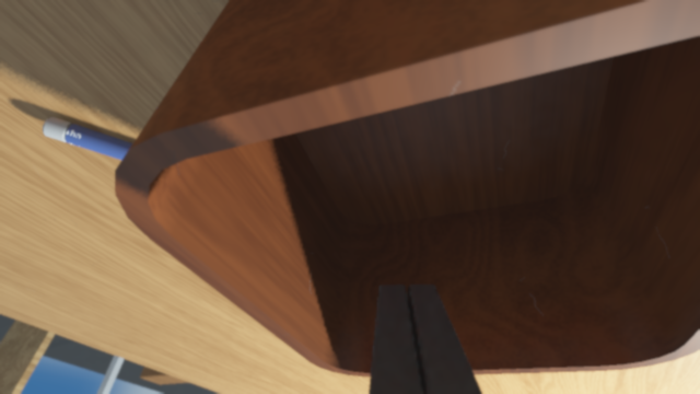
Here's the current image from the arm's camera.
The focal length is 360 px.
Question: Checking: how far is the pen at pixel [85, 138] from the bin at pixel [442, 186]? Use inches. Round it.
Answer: Best guess: 7 inches.

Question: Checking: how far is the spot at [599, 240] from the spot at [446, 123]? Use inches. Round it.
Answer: Best guess: 3 inches.

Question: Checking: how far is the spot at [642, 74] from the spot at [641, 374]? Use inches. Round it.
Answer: Best guess: 17 inches.

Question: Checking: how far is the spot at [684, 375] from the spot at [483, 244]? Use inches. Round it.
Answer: Best guess: 16 inches.

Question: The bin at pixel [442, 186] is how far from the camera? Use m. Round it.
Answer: It's about 0.19 meters away.

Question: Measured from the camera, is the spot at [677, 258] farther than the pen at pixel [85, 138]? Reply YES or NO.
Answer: NO

